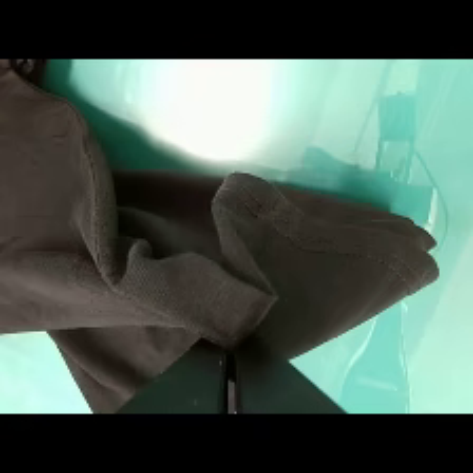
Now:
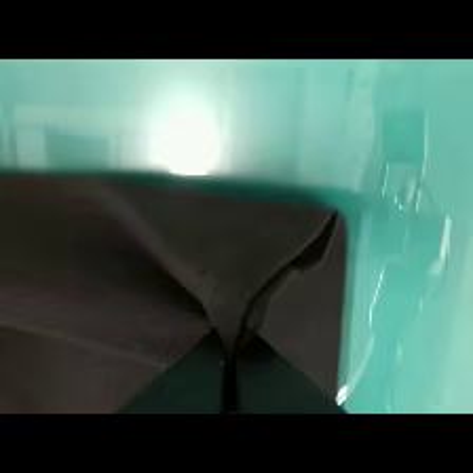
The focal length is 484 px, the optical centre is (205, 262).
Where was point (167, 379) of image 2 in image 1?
on the gripper
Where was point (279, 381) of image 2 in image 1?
on the gripper
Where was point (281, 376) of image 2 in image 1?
on the gripper
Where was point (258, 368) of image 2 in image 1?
on the gripper
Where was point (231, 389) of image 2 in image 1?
on the gripper
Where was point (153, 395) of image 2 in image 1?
on the gripper
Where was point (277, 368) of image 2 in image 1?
on the gripper
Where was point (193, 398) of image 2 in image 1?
on the gripper
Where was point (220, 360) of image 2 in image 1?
on the gripper
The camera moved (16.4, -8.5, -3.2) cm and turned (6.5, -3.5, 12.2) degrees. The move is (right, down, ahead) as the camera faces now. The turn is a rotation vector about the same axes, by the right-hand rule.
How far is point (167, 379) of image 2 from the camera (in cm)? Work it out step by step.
Match in image 1: it moves with the camera, so can't triangulate
Depth by eye ~ 11.9 cm
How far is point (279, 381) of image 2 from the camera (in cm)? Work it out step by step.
Match in image 1: it moves with the camera, so can't triangulate
Depth by eye ~ 11.8 cm
